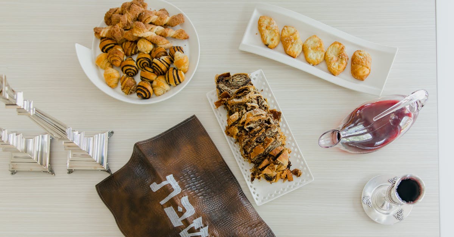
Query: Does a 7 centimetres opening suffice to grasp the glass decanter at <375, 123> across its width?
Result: No.
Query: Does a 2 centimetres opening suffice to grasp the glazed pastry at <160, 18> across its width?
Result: No.
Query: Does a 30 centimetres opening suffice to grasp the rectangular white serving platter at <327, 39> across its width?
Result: Yes.
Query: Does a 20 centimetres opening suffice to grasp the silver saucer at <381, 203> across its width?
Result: Yes.
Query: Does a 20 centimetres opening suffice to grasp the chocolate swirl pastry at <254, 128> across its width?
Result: Yes.
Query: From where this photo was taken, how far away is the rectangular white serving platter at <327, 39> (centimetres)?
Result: 102.6 centimetres.
